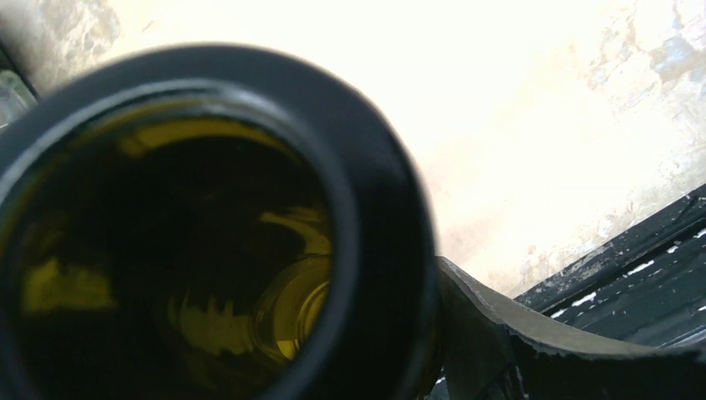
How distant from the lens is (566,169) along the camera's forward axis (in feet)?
0.882

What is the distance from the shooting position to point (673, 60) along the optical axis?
0.795ft

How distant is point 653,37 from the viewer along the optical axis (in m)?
0.243

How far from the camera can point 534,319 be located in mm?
82

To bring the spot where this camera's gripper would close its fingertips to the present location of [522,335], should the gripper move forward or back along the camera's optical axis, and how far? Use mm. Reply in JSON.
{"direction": "back", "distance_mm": 78}

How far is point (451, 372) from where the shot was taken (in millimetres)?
114

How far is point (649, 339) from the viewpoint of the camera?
26.9 cm

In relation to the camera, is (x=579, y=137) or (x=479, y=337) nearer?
(x=479, y=337)

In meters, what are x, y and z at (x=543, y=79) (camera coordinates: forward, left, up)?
(0.262, -0.136, 0.090)

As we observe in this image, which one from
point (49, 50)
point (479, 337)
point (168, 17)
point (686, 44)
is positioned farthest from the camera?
point (49, 50)

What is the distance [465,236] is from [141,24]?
13.75 inches

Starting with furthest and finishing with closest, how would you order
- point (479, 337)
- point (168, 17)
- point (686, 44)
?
point (168, 17) → point (686, 44) → point (479, 337)

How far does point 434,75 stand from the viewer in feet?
0.915

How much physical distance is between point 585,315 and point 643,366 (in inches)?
11.29

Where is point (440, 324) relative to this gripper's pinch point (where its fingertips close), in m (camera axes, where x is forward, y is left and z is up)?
(-0.021, -0.037, -0.019)

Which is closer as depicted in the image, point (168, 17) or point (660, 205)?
point (660, 205)

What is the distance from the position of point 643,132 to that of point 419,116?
0.522 ft

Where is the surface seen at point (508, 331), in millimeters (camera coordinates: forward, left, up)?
(74, -31, -27)

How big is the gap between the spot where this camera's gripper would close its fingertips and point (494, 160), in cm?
18.2

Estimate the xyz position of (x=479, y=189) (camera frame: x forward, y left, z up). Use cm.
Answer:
(28.6, -9.7, 1.0)

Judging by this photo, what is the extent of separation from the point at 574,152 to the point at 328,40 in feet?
0.689

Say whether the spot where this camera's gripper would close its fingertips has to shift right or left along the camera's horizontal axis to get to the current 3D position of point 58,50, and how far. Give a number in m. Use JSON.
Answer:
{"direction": "left", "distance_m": 0.291}

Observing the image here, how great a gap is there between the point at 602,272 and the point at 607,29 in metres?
0.176

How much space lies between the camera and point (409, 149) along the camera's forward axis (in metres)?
0.293

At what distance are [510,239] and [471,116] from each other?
0.337 ft

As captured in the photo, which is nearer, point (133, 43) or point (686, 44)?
point (686, 44)

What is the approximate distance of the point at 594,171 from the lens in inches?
10.42
